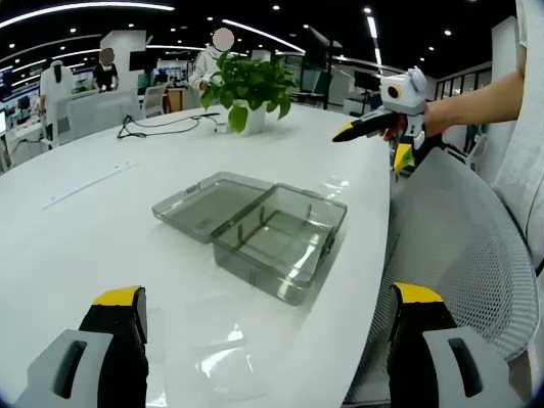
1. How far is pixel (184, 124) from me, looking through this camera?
Estimated at 0.860 metres.
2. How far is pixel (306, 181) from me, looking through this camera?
Estimated at 0.461 metres.
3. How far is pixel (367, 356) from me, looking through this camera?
Estimated at 0.164 metres.
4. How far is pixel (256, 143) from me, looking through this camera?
Estimated at 0.660 metres.
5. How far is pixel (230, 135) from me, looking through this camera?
Estimated at 0.721 metres.
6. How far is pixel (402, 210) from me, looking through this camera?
Estimated at 0.353 metres.
